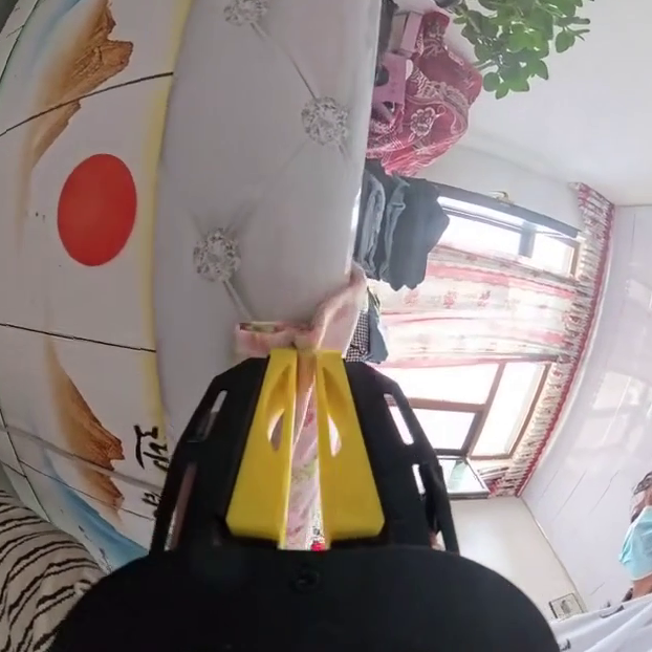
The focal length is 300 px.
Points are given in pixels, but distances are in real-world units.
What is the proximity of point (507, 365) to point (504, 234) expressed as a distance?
1160 mm

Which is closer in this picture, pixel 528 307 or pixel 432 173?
pixel 432 173

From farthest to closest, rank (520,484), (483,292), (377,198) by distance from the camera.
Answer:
(520,484)
(483,292)
(377,198)

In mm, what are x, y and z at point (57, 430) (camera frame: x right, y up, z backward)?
(-279, -102, -214)

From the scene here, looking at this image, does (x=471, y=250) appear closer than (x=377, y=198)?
No

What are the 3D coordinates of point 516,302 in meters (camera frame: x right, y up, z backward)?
(1.536, 0.215, -2.119)

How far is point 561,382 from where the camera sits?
225.7 cm

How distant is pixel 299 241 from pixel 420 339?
2250 mm

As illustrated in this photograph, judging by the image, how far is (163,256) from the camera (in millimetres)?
163

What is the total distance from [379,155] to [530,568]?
3384mm

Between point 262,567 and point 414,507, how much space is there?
0.128 feet

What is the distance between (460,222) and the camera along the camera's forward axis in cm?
212.0

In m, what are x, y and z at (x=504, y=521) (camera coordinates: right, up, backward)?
(1.866, -1.934, -2.279)

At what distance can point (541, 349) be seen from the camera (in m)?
2.207

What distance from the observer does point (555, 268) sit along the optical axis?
2059 millimetres

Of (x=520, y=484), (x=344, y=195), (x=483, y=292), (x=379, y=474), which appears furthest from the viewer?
(x=520, y=484)

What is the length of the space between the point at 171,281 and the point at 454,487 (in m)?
3.071

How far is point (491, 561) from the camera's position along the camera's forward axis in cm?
185.7

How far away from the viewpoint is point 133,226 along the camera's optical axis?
0.159 metres

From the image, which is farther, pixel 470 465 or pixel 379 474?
pixel 470 465

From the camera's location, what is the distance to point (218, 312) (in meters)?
0.170

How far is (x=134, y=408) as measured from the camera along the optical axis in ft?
0.653

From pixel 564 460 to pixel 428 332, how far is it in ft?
6.547
